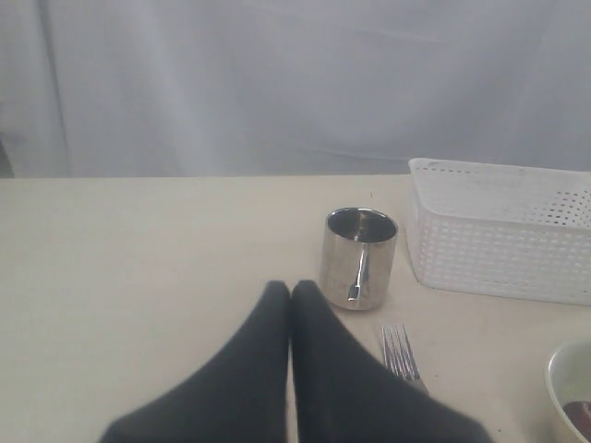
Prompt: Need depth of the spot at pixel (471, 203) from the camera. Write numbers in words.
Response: Fifty-nine centimetres.

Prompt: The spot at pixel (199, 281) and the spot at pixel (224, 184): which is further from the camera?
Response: The spot at pixel (224, 184).

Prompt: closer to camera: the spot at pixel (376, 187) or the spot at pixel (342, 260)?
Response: The spot at pixel (342, 260).

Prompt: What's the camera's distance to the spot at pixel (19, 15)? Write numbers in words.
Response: Seventy-seven centimetres.

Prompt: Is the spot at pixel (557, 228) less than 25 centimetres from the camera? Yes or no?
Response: No.

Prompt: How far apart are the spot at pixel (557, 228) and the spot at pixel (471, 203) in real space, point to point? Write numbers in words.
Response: Sixteen centimetres.

